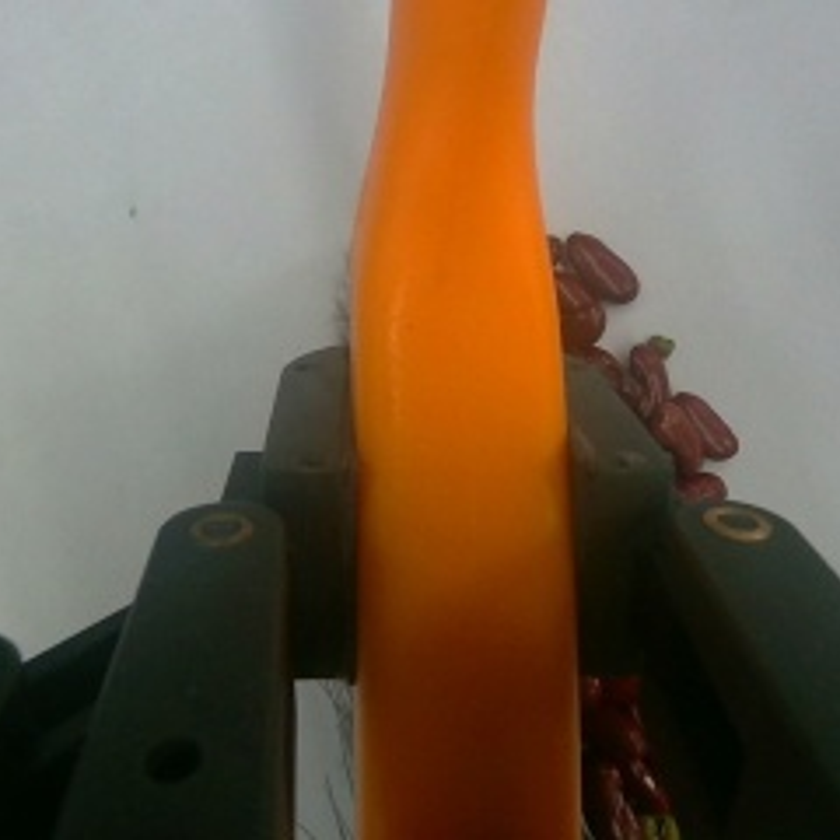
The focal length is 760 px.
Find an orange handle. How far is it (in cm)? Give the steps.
Location: (467, 677)
Edge pixels: (355, 420), (565, 418)
Size in the image = sqrt((565 - 355)^2 + (420 - 418)^2) = 210 px
Actual size ≈ 2.3 cm
Distance = focal length * actual size / size in the image = 760 * 2.3 / 210 = 8.3 cm
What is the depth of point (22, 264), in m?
0.159
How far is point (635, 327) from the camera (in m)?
0.145
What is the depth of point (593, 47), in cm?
15.1
